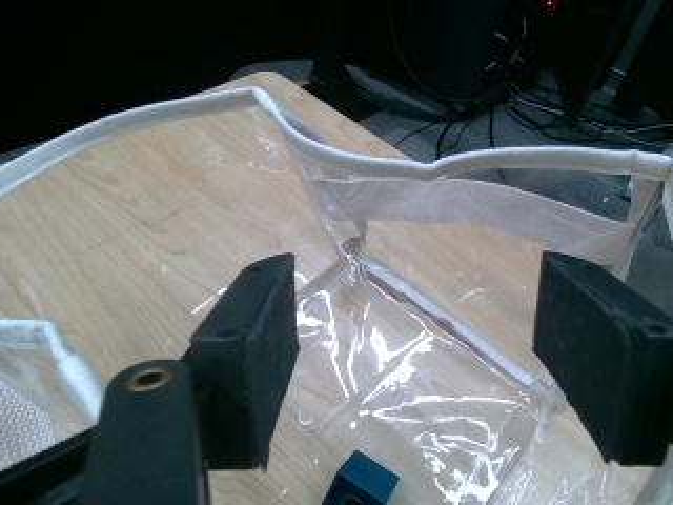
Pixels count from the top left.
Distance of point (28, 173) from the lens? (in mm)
231mm.

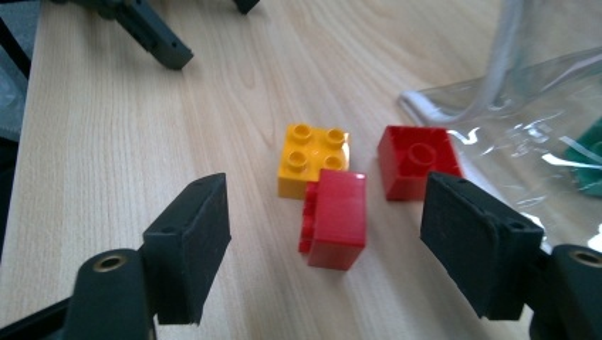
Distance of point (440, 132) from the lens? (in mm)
154mm.

